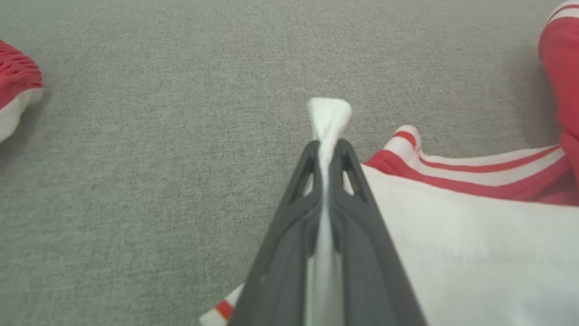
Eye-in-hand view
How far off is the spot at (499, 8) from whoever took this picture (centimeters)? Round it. 30 centimeters
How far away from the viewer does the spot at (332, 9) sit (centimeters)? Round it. 28 centimeters
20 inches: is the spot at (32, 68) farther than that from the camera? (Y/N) N
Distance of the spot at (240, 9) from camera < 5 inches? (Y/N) N
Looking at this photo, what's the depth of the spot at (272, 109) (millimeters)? 188 millimeters
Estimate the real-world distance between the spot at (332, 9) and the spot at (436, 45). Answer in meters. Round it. 0.09 meters
